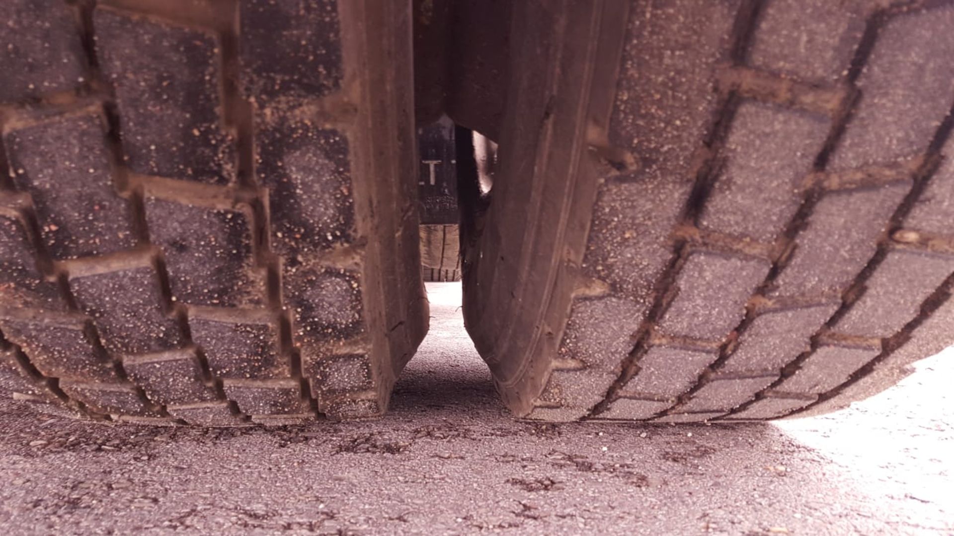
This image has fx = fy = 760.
(1) Next, the distance between the tread block at (166, 96) and the spot at pixel (186, 25).
Solution: 21 mm
(2) Say the depth of the tread block at (166, 96).
Solution: 212 mm
(3) Between the spot at pixel (316, 46) and the spot at pixel (25, 334), which is nearer the lens?
Solution: The spot at pixel (316, 46)
(4) Quick one: depth of the spot at pixel (186, 25)?
Solution: 204 mm
(5) How far back from the lens is the spot at pixel (742, 66)?
Solution: 211 mm
(6) If you measured straight from the spot at pixel (25, 334) to the spot at pixel (742, 66) with a ruler, what would you get?
Solution: 253 mm
